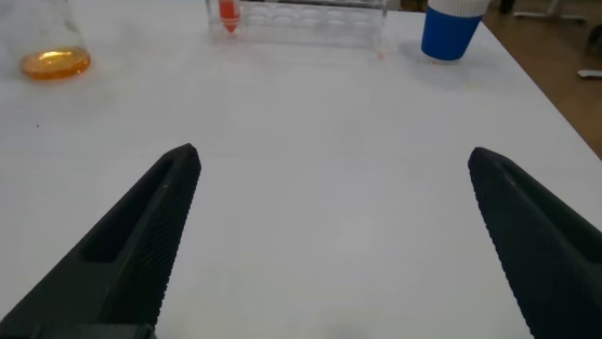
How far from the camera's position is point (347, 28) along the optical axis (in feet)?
1.795

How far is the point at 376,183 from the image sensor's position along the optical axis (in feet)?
1.034

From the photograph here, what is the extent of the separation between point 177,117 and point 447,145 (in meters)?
0.284

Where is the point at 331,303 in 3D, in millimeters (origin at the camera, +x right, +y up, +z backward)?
(21, -90, -235)

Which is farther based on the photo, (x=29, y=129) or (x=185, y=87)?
(x=185, y=87)

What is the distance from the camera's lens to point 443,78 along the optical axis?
45.4cm

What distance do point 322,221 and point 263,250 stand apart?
2.08 inches

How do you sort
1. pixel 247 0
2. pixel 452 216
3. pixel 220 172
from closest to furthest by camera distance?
pixel 452 216 → pixel 220 172 → pixel 247 0

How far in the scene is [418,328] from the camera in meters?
0.225

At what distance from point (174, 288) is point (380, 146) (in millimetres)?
225

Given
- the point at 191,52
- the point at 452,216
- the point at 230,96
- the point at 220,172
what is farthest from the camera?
the point at 191,52

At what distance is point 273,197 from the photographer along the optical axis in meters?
0.300

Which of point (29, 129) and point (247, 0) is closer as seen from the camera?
point (29, 129)

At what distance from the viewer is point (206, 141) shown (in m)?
0.348

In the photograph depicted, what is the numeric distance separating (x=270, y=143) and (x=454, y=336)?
226mm

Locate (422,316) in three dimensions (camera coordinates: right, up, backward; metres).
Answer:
(0.081, -0.098, -0.230)

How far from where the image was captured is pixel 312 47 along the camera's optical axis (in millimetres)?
506

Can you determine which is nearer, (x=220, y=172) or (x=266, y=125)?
(x=220, y=172)

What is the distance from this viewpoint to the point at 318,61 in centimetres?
47.5

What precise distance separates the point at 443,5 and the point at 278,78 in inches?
8.74

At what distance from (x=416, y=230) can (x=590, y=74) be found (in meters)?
2.375

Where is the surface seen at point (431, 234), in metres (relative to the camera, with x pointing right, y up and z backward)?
(0.104, -0.052, -0.277)

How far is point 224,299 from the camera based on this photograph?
0.234m
